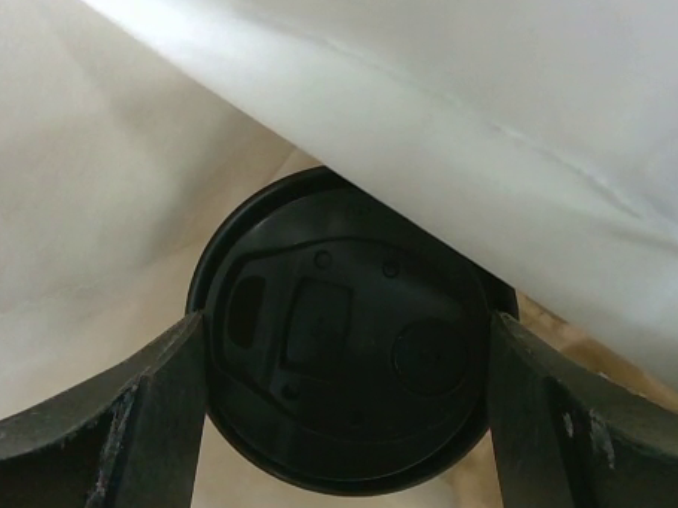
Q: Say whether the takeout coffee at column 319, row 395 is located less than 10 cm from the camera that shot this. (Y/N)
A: N
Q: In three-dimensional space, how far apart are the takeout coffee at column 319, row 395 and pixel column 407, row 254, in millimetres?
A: approx. 41 mm
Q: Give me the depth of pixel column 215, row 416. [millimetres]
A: approx. 144 mm
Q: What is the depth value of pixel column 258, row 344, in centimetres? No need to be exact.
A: approx. 14 cm
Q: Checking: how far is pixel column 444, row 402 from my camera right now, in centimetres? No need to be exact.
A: approx. 14 cm
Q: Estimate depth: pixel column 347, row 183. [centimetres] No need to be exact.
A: approx. 14 cm
